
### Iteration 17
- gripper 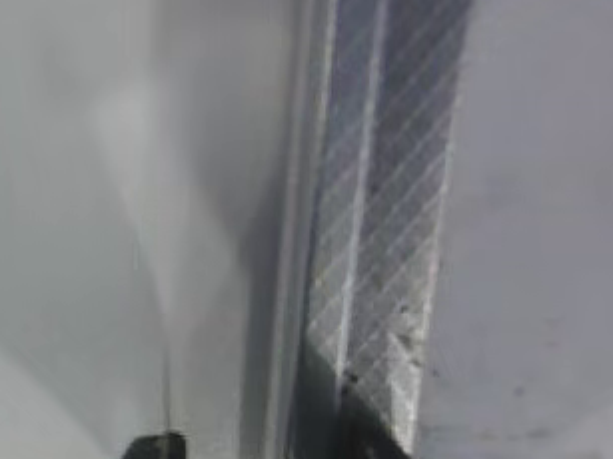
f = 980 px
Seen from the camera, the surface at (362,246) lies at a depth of 4.7 inches.
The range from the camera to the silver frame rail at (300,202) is 4.7 inches.

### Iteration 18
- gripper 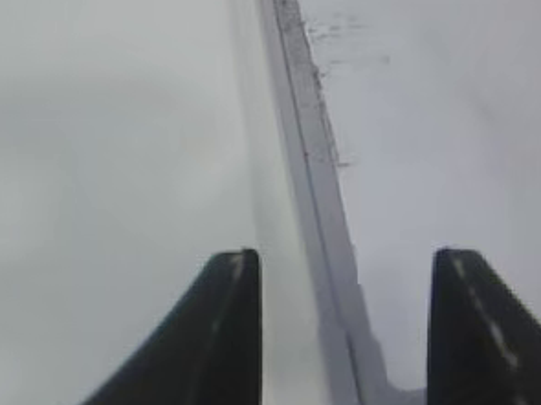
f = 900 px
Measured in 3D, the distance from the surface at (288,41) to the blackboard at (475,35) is 3.4 inches.
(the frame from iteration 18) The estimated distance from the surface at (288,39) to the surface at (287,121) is 1.9 inches.
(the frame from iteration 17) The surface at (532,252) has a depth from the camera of 5.1 inches.
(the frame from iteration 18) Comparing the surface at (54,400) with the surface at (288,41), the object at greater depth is the surface at (288,41).
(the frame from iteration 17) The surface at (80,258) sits 4.8 inches from the camera.
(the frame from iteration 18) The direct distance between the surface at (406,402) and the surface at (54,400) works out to 4.8 inches.
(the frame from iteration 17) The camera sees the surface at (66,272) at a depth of 4.8 inches.
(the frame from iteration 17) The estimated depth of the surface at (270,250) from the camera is 4.8 inches.
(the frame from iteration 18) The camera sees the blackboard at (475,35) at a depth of 15.8 inches.
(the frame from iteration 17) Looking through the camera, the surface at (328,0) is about 4.4 inches away.
